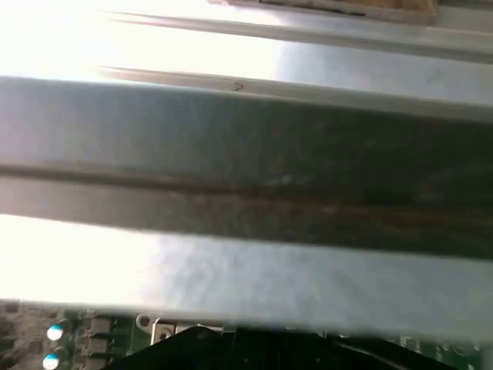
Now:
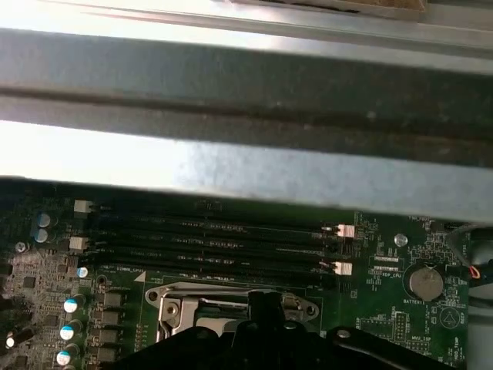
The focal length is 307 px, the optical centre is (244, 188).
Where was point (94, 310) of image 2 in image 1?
[81, 336]
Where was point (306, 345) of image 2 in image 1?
on the gripper
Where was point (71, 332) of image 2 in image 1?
[55, 362]
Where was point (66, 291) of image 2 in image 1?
[51, 316]
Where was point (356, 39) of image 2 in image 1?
[362, 44]
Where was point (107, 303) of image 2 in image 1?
[95, 329]
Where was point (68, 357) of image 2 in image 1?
out of view
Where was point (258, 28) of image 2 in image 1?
[258, 32]
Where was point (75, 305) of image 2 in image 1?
[60, 332]
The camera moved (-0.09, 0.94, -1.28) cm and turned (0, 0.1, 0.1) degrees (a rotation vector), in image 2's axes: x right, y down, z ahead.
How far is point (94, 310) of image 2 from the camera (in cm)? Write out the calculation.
In image 1: (81, 336)
Lens distortion: small
Without the rotation = (81, 336) rotated by (0, -0.1, -0.1) degrees = (81, 336)
Shift in y = 336 − 310 = 26 px
Pixels from centre = 336 − 188 = 148 px
Depth = (focal length × move down − pixels from centre × move ahead) / shift = (307 × 0.94 − 148 × (-1.28)) / 26 = (288.58 − (-189.44)) / 26 = 478.02 / 26 = 18.4 cm
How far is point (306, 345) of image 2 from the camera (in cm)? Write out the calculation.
In image 1: it moves with the camera, so can't triangulate
Estimated depth ≈ 10.1 cm
